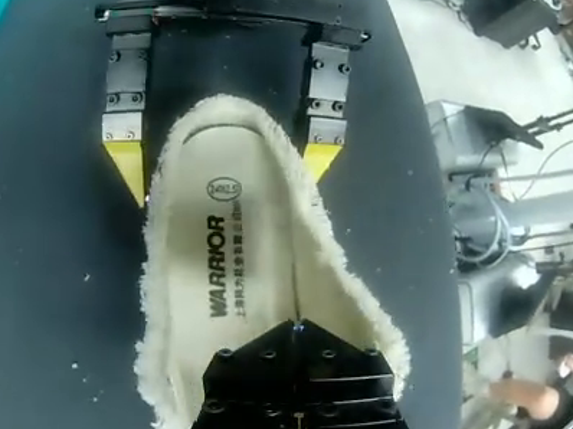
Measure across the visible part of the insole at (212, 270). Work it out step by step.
True size ≈ 6.3 cm
Opposite edges: (167, 271), (291, 269)
Size in the image = √((291 - 167)² + (271 - 269)²) = 124 px
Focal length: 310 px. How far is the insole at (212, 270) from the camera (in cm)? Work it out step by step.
Distance from the camera = focal length × true size / size in the image = 310 × 6.3 / 124 = 15.8 cm
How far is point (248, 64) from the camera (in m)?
0.191
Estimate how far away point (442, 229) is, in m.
0.223
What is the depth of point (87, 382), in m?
0.134
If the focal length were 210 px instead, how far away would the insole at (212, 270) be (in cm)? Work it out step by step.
Distance from the camera = focal length × true size / size in the image = 210 × 6.3 / 124 = 10.7 cm
